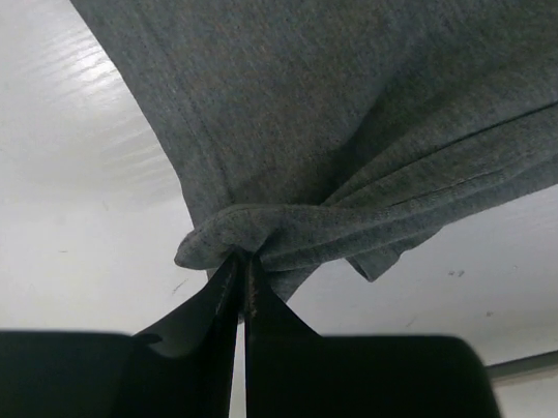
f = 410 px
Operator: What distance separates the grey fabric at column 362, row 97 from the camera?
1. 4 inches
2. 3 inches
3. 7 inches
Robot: 3
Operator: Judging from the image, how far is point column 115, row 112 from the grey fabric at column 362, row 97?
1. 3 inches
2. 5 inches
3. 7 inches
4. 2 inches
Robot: 2
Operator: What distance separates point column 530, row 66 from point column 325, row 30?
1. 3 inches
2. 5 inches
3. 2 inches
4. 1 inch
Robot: 1
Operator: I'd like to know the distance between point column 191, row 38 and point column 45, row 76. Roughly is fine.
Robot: 3 inches
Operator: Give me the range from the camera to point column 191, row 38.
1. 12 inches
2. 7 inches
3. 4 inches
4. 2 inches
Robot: 2
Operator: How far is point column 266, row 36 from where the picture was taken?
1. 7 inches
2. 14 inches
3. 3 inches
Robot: 1
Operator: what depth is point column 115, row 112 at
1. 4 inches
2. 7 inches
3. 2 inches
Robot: 2
